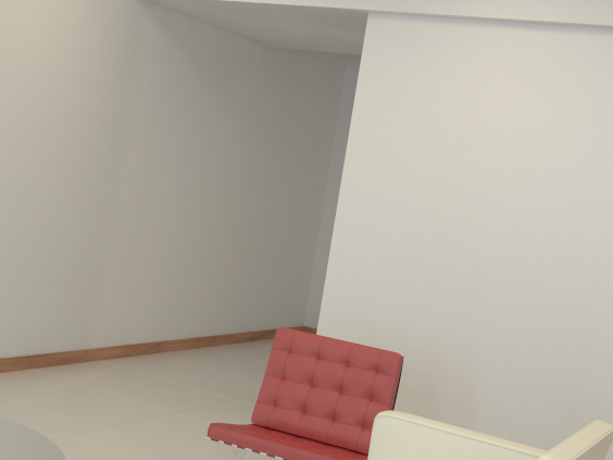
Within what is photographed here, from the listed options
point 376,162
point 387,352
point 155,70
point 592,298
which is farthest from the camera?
point 155,70

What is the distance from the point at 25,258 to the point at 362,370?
2882 mm

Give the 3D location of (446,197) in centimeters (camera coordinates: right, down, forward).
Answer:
(87, -20, 597)

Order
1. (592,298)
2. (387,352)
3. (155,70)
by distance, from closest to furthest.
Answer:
(387,352)
(592,298)
(155,70)

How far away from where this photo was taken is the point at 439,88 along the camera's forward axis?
602 cm

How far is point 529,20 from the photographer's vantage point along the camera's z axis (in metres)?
5.66

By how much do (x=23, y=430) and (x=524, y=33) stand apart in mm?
3616

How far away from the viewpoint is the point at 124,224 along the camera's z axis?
24.6 feet

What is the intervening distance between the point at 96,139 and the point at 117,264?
103cm

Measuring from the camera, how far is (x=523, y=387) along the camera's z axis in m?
5.70

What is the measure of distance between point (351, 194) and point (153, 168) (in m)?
2.08

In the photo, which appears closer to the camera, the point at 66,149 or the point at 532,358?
the point at 532,358

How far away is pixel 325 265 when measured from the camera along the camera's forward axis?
33.6ft

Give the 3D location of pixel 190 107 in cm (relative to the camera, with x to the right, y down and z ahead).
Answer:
(-96, -102, 797)

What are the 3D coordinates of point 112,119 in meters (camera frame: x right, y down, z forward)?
(-1.44, -0.83, 7.18)

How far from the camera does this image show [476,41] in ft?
19.4

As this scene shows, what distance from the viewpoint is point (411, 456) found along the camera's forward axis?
374 centimetres

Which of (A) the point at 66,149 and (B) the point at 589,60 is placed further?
(A) the point at 66,149

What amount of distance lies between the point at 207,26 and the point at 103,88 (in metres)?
1.32

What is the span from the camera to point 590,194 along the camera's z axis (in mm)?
5539

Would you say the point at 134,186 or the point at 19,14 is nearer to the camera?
the point at 19,14

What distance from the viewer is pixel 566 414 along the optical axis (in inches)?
219

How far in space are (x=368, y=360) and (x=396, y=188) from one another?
158 cm
